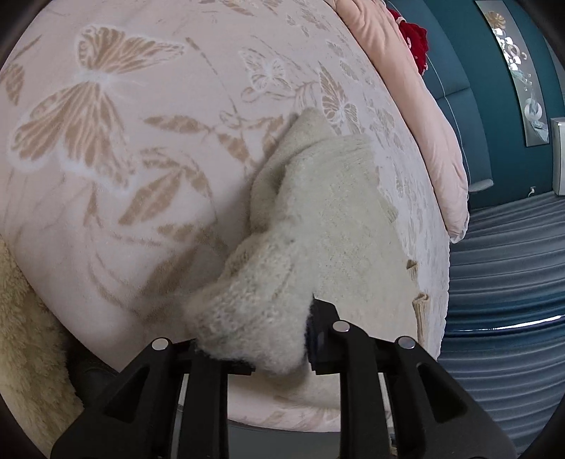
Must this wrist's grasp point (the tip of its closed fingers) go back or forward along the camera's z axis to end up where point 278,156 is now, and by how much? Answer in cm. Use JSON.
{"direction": "forward", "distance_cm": 2.7}

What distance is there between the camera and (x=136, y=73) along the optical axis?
0.286 feet

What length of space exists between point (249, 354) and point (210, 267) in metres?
0.059

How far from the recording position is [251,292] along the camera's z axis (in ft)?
0.260

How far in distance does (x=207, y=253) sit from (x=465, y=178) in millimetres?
1804

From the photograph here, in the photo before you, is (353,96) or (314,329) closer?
(314,329)

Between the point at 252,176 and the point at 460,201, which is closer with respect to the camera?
the point at 252,176

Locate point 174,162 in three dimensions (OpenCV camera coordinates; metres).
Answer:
(-0.060, -0.037, 0.107)

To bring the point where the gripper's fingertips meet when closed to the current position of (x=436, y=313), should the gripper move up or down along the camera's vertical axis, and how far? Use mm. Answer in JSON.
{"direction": "down", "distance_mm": 347}

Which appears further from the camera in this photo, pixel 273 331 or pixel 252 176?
pixel 252 176

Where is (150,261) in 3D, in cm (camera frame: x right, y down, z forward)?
(-6.6, 1.6, 9.3)

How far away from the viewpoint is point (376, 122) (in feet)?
1.328

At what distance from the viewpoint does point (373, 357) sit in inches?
2.42

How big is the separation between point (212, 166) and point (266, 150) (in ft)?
0.167

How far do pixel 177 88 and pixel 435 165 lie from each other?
1.215 m

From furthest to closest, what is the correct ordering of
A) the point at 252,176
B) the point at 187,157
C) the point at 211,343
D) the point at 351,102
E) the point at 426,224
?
the point at 426,224
the point at 351,102
the point at 252,176
the point at 187,157
the point at 211,343

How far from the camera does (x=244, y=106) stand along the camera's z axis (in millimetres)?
149

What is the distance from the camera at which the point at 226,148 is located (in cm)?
13.4

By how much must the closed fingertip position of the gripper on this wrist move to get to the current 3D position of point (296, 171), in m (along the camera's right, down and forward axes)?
(0.011, -0.076, 0.019)

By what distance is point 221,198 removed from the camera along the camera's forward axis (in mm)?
127

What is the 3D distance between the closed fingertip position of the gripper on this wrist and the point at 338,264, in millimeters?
71

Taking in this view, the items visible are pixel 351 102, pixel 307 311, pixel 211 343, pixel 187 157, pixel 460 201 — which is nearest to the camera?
pixel 211 343

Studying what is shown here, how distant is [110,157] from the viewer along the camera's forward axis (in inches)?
3.18

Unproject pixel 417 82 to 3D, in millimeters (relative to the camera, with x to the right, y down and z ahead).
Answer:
(589, -635, 645)

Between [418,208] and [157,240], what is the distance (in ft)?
2.179

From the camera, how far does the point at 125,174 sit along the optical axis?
0.087 meters

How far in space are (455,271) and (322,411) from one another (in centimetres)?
205.8
